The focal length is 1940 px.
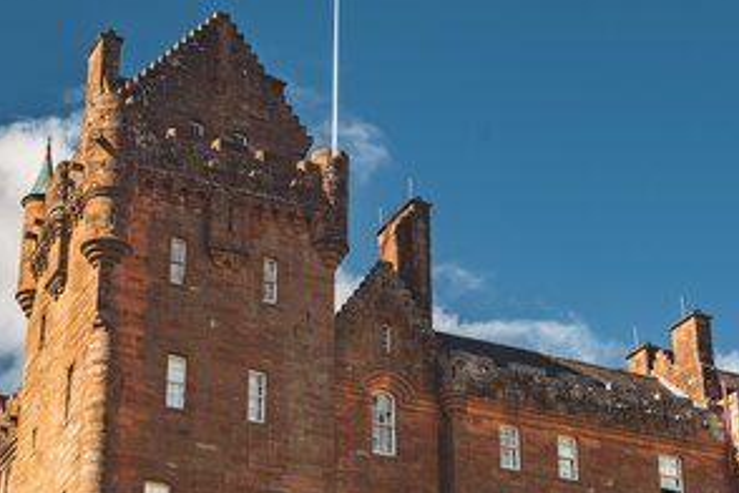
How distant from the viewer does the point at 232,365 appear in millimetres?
50313

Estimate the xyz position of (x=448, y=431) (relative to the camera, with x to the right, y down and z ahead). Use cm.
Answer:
(220, 516, 5396)

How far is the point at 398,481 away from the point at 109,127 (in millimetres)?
12147

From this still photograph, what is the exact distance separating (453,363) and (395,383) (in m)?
2.02

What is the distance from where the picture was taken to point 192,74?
53595 millimetres

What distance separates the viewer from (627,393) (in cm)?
5733

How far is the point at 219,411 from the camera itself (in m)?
49.5

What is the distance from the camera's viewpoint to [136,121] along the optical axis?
5187 centimetres

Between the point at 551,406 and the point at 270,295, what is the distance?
943 cm

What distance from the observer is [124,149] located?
5122cm

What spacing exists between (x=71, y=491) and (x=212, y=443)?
371 cm

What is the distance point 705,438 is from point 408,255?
10609 millimetres

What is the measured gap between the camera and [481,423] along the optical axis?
54584 mm

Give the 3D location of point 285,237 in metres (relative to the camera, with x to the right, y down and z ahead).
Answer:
(-2.26, -0.23, 52.70)

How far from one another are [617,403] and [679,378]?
582cm

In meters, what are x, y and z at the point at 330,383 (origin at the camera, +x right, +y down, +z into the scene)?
(-1.04, 3.64, 51.59)

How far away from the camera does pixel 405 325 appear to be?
54.5 metres

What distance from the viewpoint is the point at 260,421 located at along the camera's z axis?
5003 cm
